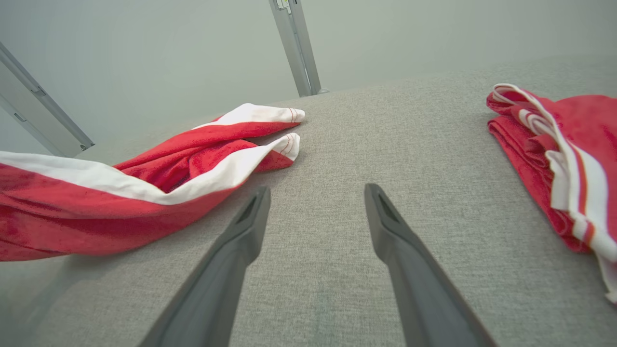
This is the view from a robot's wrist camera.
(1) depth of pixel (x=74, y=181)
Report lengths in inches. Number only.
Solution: 7.0
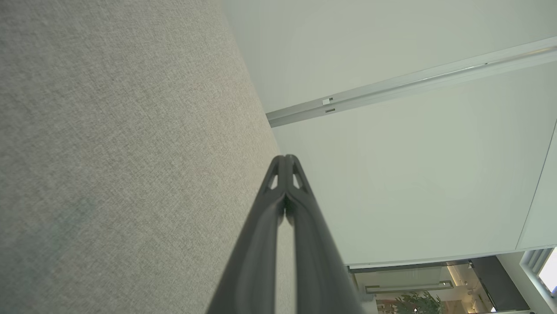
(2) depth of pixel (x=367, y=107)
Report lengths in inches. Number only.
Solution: 28.4
